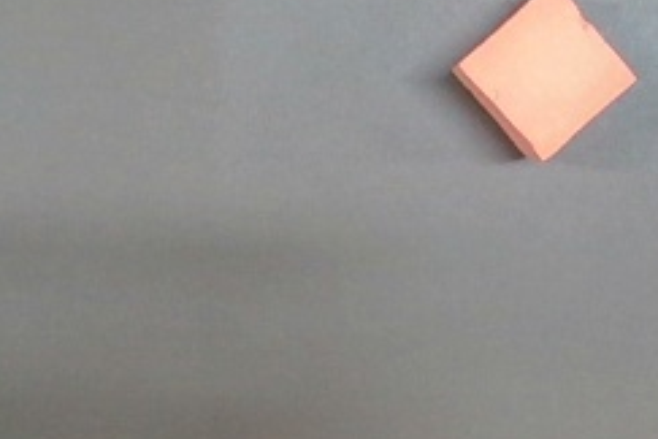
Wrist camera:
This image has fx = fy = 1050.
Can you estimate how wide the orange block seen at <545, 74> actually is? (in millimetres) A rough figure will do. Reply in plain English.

It measures about 63 millimeters.

